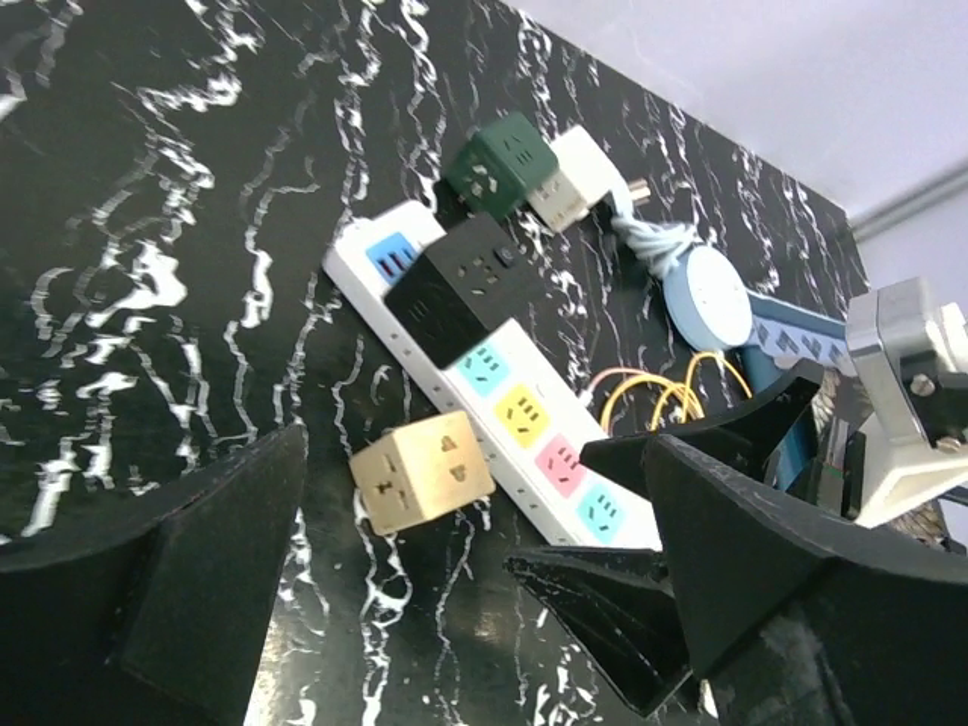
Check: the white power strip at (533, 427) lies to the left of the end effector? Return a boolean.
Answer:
false
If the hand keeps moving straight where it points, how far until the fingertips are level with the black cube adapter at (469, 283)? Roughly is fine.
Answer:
16 cm
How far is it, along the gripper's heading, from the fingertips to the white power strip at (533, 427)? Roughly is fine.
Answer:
14 cm
